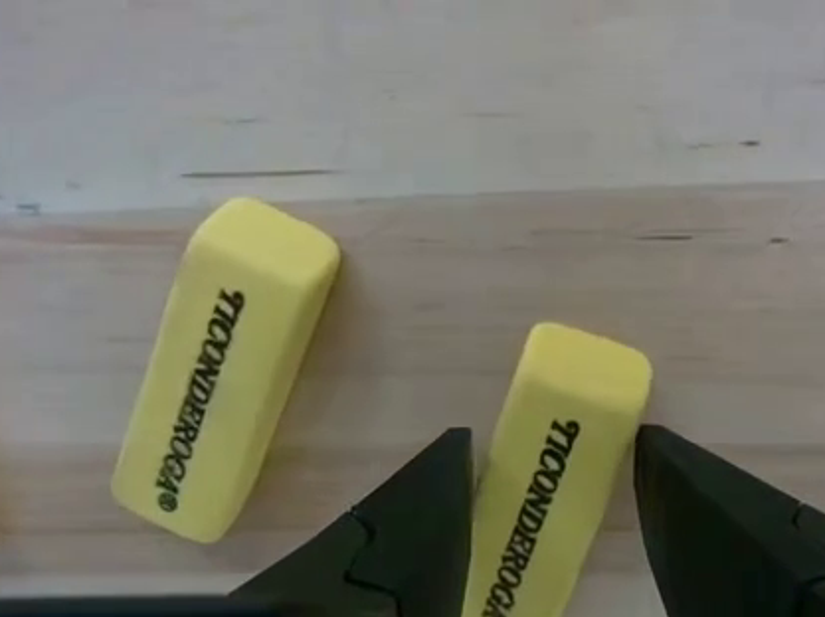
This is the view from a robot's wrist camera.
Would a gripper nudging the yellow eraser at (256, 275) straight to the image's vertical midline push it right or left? right
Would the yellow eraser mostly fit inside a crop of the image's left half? yes
